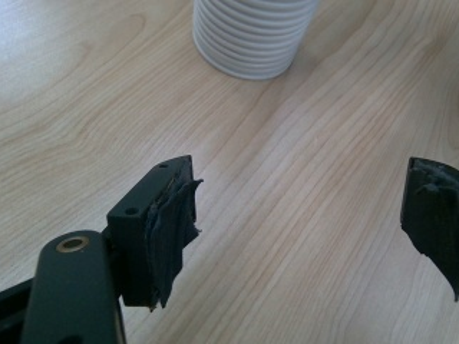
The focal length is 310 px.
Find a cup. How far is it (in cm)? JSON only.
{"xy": [248, 32], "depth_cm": 17.3}
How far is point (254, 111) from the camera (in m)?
0.195
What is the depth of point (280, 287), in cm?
15.4
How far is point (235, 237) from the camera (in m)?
0.159
